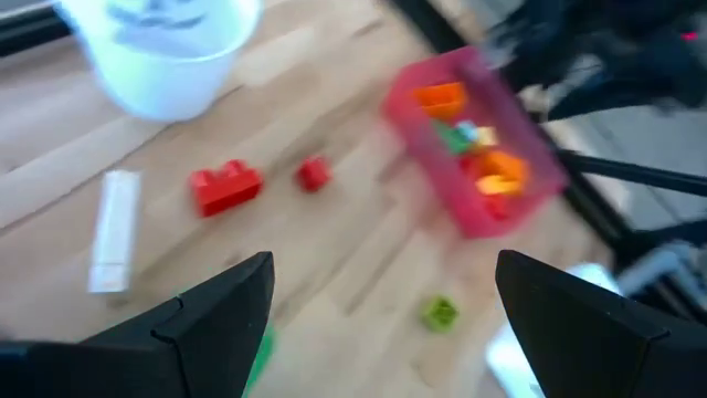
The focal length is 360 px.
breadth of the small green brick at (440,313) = 1.6 in
